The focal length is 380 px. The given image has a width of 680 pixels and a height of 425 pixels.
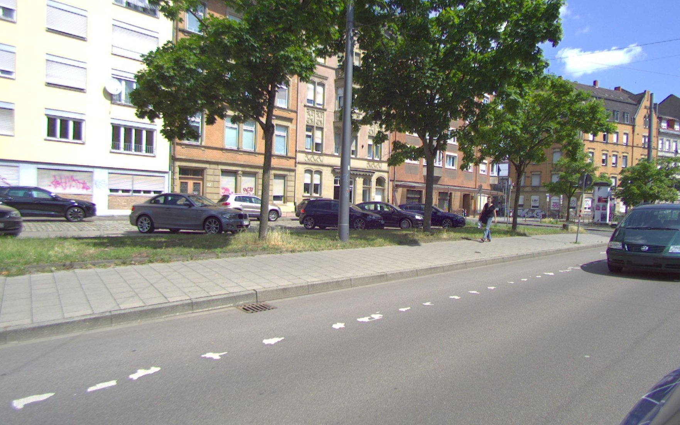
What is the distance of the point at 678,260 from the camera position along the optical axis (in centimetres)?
824

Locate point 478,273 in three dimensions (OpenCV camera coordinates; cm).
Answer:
(326, 137, 895)

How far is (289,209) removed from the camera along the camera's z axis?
1185 inches

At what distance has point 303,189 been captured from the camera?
31.0 meters

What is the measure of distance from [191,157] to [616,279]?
2349 centimetres

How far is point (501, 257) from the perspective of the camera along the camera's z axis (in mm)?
11106

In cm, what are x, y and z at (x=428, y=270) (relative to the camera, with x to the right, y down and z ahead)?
(207, 130, 893)

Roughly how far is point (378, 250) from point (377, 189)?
25539 millimetres

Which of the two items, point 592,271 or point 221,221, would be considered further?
point 221,221

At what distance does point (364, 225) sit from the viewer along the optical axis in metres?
17.4

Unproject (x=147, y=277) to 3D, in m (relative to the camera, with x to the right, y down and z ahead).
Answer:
(-3.30, 1.07, 6.64)

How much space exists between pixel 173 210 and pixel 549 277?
11.4 meters

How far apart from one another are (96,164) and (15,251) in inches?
651

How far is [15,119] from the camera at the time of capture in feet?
64.0

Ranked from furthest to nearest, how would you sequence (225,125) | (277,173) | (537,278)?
(277,173) > (225,125) > (537,278)

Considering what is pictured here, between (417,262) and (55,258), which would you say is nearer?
(55,258)

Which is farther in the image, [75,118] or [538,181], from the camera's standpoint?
[538,181]

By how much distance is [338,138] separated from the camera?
108 ft

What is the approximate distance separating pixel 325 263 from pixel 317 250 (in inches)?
74.9

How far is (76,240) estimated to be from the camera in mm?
9637

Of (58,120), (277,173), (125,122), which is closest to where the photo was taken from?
(58,120)

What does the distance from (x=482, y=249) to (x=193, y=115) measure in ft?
30.9

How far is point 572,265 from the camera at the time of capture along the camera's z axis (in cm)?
1028
